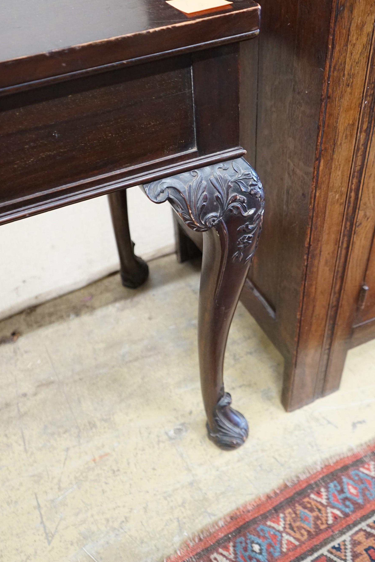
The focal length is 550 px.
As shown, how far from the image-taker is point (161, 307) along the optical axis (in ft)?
4.55

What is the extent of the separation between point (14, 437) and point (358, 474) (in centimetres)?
67

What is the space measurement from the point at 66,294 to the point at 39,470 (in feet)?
1.65

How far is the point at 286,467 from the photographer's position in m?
1.04

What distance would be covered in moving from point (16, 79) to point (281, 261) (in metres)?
0.59

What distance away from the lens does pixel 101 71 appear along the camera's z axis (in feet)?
1.79

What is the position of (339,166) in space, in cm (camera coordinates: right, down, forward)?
(22, -17, 79)

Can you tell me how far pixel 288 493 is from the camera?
100 cm

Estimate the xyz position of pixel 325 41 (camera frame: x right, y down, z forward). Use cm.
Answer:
(17, -30, 66)

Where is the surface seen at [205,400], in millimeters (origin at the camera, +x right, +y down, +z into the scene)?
(33, 218, 1008)

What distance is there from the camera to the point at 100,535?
0.97m

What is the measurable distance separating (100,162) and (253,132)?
0.40 meters

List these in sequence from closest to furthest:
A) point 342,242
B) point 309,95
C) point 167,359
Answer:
point 309,95
point 342,242
point 167,359

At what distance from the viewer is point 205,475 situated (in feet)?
3.41

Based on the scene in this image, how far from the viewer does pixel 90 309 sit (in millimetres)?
1397

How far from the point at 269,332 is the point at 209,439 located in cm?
24

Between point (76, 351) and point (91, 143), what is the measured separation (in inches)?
30.5

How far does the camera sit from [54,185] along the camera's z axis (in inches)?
24.3

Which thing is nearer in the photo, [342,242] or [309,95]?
[309,95]

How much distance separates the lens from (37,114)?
0.56 m

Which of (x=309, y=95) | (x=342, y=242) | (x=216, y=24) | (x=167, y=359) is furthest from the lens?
(x=167, y=359)

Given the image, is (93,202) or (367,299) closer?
(367,299)

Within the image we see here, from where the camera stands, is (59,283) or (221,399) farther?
(59,283)
